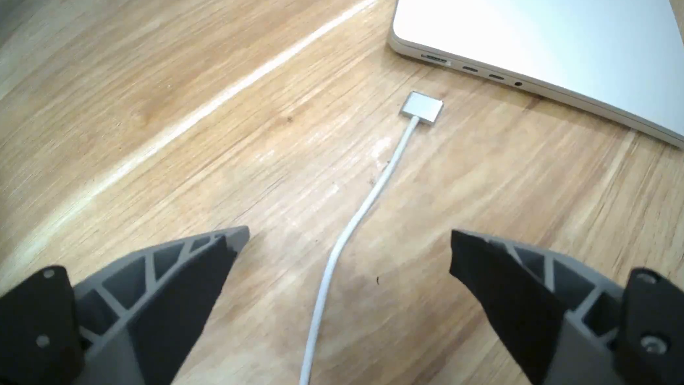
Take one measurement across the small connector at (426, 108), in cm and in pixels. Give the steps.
True size ≈ 1.8 cm
Endpoints: (406, 101), (439, 113)
Apparent size = √((439 − 406)² + (113 − 101)²) = 35 px
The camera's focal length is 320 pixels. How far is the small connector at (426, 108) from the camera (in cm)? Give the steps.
Distance from the camera = focal length × true size / apparent size = 320 × 1.8 / 35 = 16.5 cm
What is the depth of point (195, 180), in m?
0.14
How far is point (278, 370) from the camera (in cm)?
12.0
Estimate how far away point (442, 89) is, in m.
0.17
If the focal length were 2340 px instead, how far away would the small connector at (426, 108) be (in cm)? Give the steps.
Distance from the camera = focal length × true size / apparent size = 2340 × 1.8 / 35 = 120.3 cm
